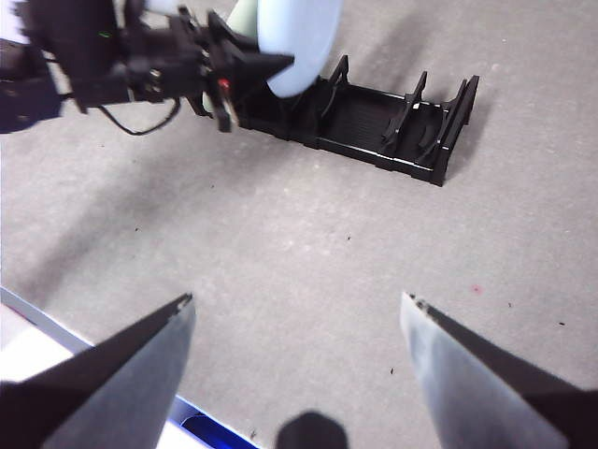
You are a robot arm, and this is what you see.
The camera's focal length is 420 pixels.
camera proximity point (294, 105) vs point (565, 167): point (565, 167)
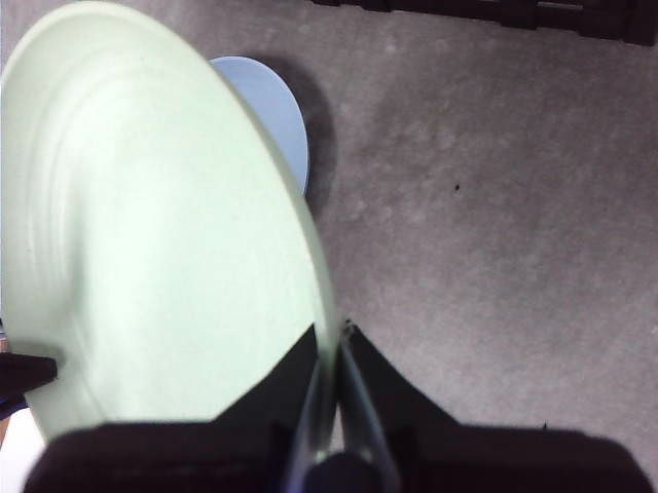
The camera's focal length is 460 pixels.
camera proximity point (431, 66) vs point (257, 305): point (257, 305)
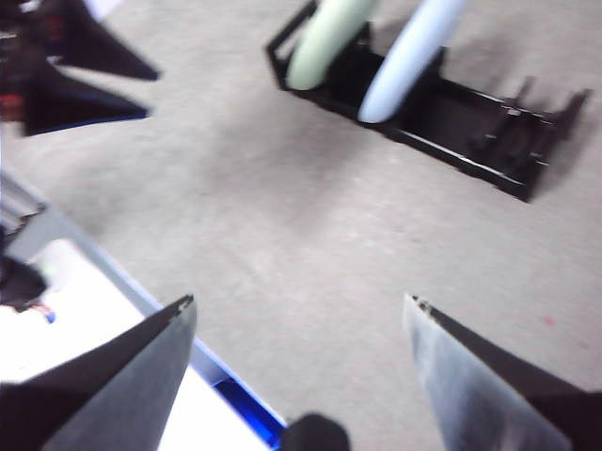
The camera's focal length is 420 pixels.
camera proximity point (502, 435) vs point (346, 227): point (502, 435)
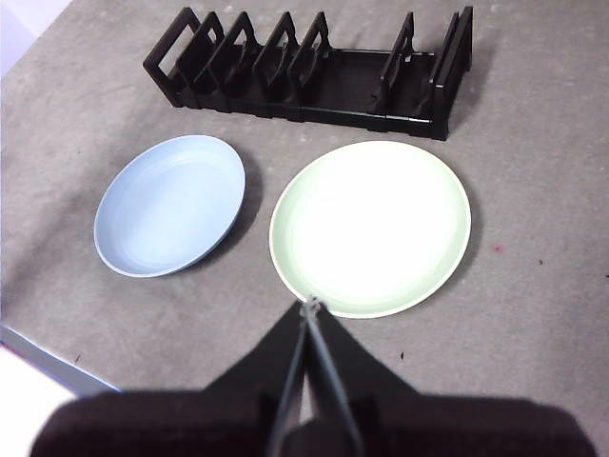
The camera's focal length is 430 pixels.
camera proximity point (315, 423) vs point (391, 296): point (315, 423)
